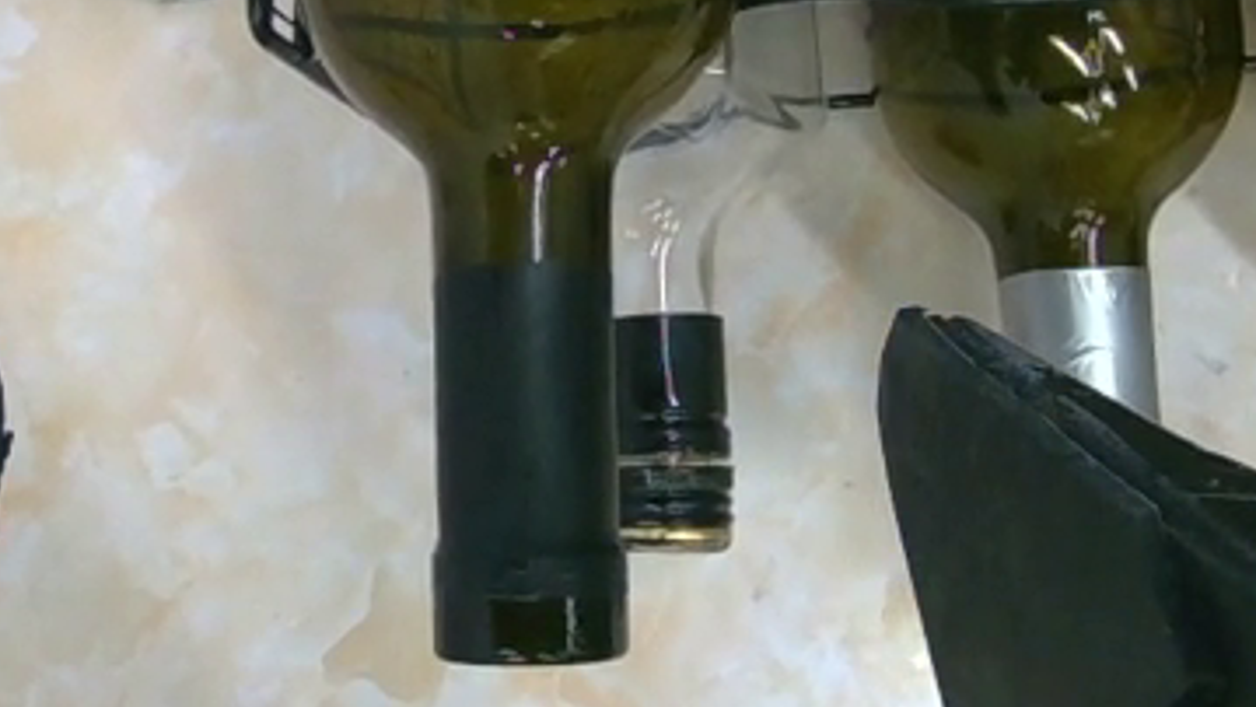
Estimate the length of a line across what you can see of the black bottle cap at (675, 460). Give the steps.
Physical size ≈ 4.7 cm
Opposite edges: (672, 315), (677, 550)
Apparent size = √((677 - 672)² + (550 - 315)²) = 235 px
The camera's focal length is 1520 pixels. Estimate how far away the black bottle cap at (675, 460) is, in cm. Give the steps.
Distance = focal length · physical size / apparent size = 1520 · 4.7 / 235 = 30.4 cm
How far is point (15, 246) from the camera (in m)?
0.427
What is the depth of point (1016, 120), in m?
0.299
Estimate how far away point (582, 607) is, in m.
0.218
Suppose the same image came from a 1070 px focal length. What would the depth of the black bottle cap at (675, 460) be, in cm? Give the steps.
Distance = focal length · physical size / apparent size = 1070 · 4.7 / 235 = 21.4 cm
